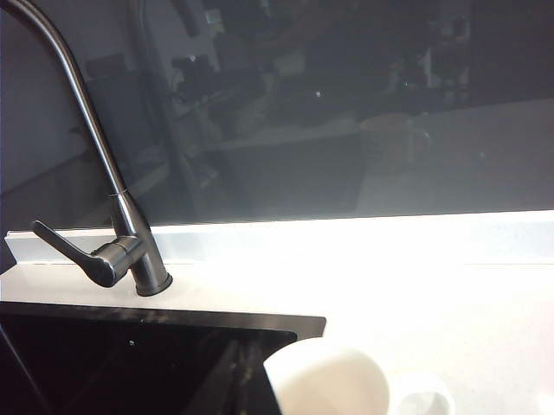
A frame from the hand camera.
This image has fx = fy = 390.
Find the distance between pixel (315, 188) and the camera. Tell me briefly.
The depth is 47.9 cm.
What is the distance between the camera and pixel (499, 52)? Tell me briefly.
It's 36.2 cm away.
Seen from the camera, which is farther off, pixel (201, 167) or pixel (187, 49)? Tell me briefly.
I'd go with pixel (201, 167).
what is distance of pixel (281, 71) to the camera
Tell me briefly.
It's about 43.0 cm away.
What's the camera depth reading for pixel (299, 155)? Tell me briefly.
About 46.7 cm from the camera.
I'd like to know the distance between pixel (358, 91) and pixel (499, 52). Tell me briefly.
roughly 13.1 cm
